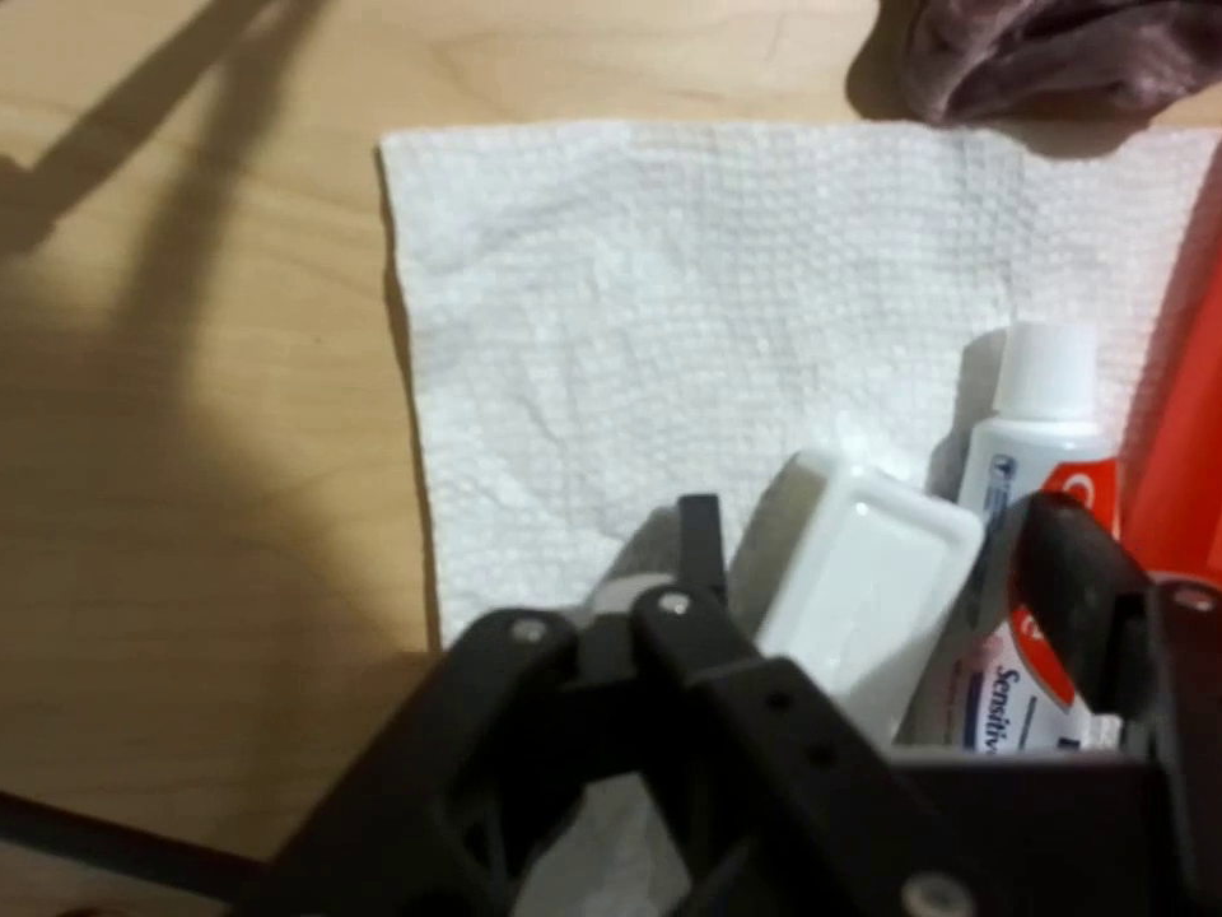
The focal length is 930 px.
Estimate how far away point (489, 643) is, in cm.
11.2
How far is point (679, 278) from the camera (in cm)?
16.3
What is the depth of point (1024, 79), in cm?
15.8
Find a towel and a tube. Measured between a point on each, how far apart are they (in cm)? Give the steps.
Towel: pixel (682, 293), depth ≈ 16.4 cm
Tube: pixel (1008, 707), depth ≈ 16.8 cm
Gap in the image plane ≈ 9.4 cm
Depth gap = 16.8 - 16.4 = 0.4 cm
Straight-line distance = sqrt(gap in the image plane^2 + depth gap^2) = sqrt(9.4^2 + 0.4^2) = 9.4 cm
